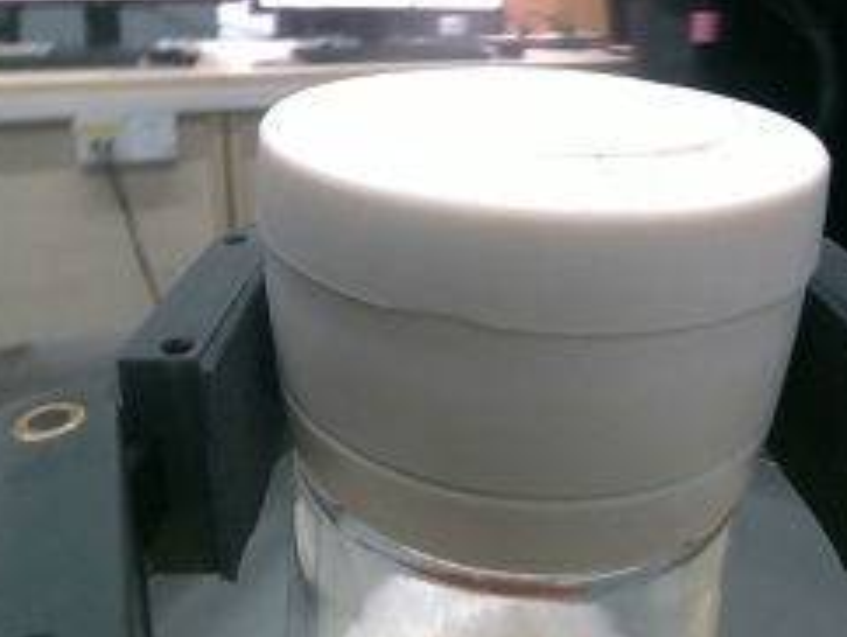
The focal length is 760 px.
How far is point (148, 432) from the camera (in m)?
0.07
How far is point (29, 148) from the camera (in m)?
1.35
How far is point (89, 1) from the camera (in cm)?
163.6
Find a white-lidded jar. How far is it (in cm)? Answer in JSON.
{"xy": [544, 229], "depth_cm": 5.9}
